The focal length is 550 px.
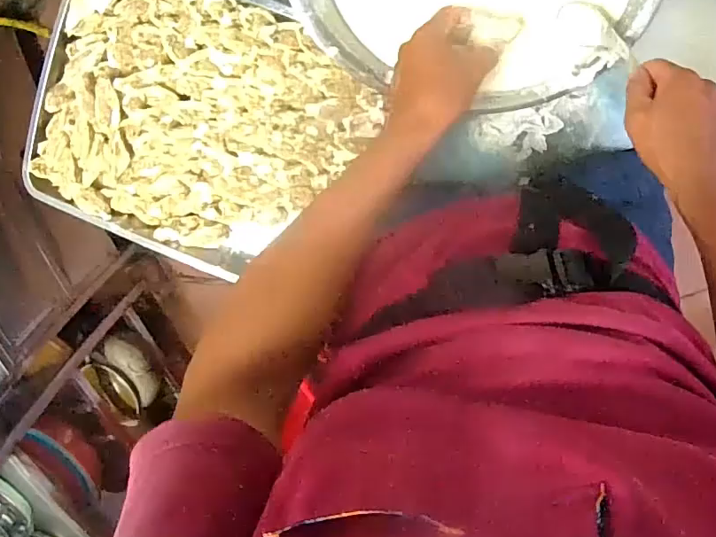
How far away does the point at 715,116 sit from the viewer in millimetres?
336

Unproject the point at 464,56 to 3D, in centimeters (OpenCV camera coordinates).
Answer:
(8.5, -18.6, 44.5)

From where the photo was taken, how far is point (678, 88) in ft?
1.118

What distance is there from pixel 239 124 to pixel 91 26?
251mm

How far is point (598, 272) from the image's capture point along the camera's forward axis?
1.098 ft

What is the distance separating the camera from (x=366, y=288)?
0.416 metres

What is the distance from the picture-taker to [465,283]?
35.3 centimetres

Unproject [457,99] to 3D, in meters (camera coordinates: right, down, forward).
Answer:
(0.078, -0.142, 0.435)

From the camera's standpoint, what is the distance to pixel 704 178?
1.119 feet

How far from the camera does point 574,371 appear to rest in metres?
0.275

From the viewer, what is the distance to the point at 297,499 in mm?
236

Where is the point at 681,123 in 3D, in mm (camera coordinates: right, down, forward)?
(233, -114, 343)

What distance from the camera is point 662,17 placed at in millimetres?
514
